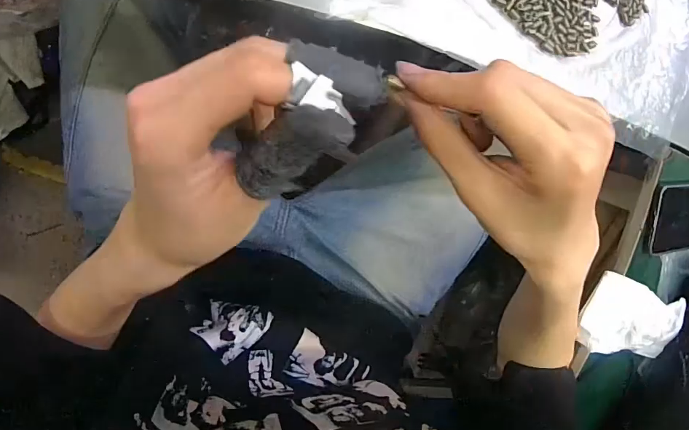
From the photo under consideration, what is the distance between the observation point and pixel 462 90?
0.568 feet

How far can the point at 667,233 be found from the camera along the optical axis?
38.4 cm

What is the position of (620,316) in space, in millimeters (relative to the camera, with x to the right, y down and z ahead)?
(286, 115, 398)

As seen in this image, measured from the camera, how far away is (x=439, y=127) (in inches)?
7.92

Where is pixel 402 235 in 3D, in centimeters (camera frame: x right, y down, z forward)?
(6.9, 2.5, 52.9)

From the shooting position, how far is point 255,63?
0.493 feet

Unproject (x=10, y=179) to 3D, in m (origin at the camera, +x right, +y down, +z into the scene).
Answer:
(-0.905, -0.069, 0.961)

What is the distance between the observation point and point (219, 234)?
197mm

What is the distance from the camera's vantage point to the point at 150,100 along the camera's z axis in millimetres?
158

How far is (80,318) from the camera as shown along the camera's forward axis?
275 millimetres

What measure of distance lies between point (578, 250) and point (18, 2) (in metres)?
0.717

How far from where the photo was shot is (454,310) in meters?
0.529

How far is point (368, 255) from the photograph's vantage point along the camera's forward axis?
516mm
